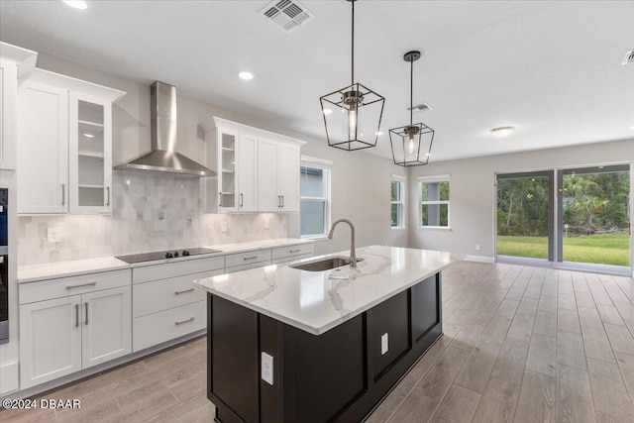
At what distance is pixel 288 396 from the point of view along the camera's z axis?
1.42 meters

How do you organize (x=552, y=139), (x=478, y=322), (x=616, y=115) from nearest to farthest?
(x=478, y=322)
(x=616, y=115)
(x=552, y=139)

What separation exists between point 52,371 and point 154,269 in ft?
3.10

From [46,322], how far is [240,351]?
1.58 meters

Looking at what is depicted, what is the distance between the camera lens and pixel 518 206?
6621 mm

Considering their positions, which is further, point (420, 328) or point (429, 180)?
point (429, 180)

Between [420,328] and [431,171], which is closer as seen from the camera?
[420,328]

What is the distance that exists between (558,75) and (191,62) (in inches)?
140

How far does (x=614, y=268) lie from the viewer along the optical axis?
572 cm

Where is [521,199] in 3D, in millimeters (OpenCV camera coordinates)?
(4694, -273, 6582)

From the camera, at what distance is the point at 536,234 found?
21.1 ft

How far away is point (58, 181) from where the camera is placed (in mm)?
2297

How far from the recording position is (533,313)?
11.9ft

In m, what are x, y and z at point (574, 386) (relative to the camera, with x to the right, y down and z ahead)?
(1.94, 1.32, 2.16)

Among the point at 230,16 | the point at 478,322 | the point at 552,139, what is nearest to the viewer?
the point at 230,16

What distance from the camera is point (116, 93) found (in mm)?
2566

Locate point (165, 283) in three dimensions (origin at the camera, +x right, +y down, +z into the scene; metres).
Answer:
(-1.43, 0.68, 2.71)

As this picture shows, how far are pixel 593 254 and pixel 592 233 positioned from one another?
46cm

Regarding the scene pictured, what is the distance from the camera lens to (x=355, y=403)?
5.86 ft

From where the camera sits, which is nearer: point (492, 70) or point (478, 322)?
point (492, 70)

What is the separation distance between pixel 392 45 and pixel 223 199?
2407 mm

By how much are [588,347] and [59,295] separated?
4.63 metres

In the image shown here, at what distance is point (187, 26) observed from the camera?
6.99ft
